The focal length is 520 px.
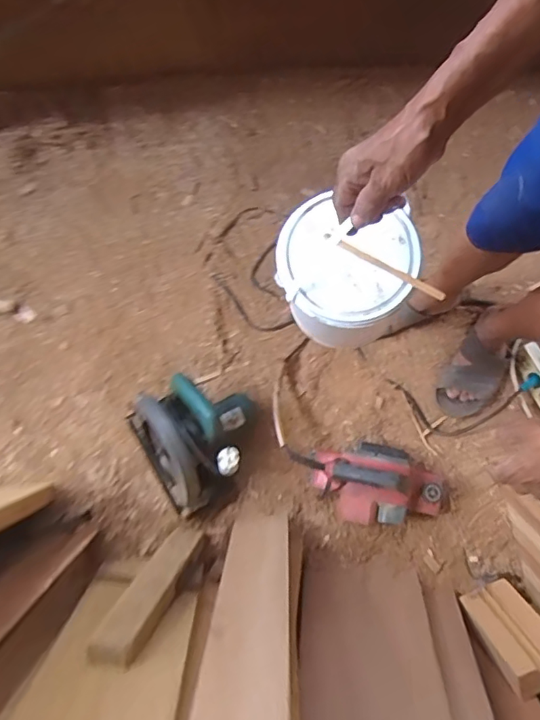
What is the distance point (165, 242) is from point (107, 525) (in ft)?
2.120

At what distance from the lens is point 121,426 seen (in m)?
1.138

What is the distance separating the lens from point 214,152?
1.265 meters

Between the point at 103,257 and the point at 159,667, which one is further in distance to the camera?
the point at 103,257

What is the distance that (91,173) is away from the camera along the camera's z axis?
1.289 meters

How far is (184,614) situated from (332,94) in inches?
46.59

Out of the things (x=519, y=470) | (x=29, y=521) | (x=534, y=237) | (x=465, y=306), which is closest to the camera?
(x=519, y=470)

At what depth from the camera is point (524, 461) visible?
0.587 m

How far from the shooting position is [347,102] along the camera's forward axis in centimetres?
124.9

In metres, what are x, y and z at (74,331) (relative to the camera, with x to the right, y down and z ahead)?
(-0.445, -0.073, 1.202)

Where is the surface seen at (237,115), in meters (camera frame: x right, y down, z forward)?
(-0.082, -0.628, 1.261)

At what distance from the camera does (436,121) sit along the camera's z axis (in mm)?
431

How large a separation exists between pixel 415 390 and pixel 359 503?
27.6cm

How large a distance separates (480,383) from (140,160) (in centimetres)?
98.7

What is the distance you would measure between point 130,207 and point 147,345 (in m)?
0.367

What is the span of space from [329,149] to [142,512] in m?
0.961

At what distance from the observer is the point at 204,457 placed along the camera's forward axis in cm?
96.5

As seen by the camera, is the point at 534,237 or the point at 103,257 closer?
the point at 534,237

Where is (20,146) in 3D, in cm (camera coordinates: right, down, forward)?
(-60.5, -52.4, 123.1)

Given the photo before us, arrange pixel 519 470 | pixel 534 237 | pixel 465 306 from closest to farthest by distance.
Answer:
1. pixel 519 470
2. pixel 534 237
3. pixel 465 306

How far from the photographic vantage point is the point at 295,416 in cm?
112.7

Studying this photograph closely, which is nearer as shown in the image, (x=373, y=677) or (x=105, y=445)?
(x=373, y=677)

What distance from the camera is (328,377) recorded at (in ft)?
3.771
